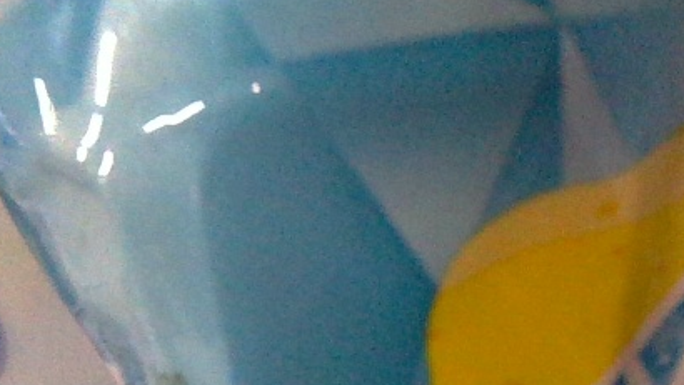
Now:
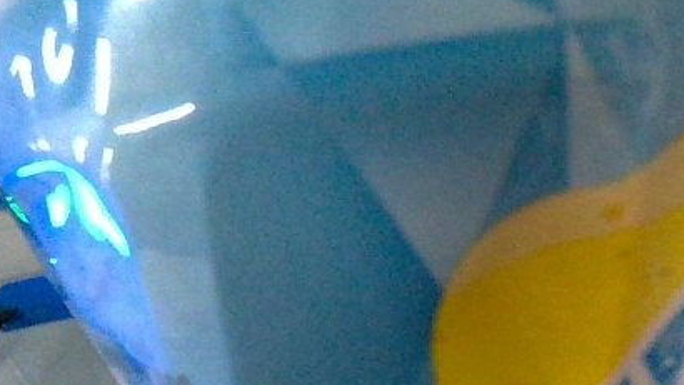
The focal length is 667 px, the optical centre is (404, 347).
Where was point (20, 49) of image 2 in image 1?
moved
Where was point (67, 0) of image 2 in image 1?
moved
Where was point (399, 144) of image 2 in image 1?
moved
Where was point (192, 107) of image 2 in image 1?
moved
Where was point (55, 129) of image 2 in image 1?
moved
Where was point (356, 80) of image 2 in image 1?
moved
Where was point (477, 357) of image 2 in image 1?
moved
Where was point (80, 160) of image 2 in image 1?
moved
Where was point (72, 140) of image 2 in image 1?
moved
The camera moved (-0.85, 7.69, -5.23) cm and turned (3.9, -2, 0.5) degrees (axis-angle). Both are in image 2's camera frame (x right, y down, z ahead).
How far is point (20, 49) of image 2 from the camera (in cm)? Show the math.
Match in image 1: it moved, so can't triangulate
Estimated depth ≈ 5.2 cm
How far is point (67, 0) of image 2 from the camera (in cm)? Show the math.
Match in image 1: it moved, so can't triangulate
Estimated depth ≈ 5.0 cm
